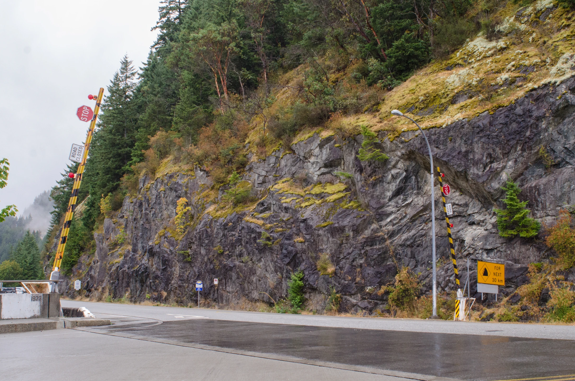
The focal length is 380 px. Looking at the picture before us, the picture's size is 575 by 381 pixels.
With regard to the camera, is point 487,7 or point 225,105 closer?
point 487,7

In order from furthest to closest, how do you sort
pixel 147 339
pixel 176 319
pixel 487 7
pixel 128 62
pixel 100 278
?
1. pixel 128 62
2. pixel 100 278
3. pixel 487 7
4. pixel 176 319
5. pixel 147 339

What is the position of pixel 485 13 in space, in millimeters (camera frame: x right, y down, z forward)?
(12237, -10933, 23208)

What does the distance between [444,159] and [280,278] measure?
11.8 meters

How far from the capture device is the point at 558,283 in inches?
551

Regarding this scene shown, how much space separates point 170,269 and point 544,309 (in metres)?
28.2

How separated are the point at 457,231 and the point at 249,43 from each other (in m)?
29.9

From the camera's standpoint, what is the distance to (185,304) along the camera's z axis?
30.8 meters

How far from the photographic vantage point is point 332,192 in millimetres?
23054

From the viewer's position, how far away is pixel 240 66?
40.2m

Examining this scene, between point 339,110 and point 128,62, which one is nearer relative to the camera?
point 339,110

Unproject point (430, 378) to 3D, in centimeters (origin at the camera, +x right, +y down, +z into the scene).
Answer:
(176, 231, 458)

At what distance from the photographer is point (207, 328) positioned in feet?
37.3

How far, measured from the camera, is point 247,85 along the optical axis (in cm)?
4094

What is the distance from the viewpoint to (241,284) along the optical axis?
25.8m

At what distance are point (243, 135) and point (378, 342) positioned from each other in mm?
27785

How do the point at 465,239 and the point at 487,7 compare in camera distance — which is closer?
the point at 465,239

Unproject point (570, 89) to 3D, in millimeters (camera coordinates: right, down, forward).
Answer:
(11856, -4223, 15598)

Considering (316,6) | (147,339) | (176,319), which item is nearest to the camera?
(147,339)

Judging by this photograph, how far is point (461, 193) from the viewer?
18.3m

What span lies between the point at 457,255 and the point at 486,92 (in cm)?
817

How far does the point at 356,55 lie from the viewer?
29153 millimetres

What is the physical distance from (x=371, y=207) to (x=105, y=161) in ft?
148
